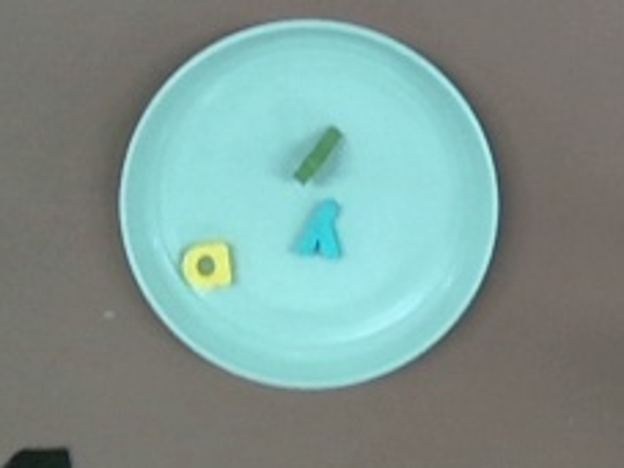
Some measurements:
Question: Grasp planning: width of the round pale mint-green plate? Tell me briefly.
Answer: The span of the round pale mint-green plate from edge to edge is 7.8 in.

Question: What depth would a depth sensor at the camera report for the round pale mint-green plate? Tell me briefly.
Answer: The camera is separated from the round pale mint-green plate by 22.5 in.

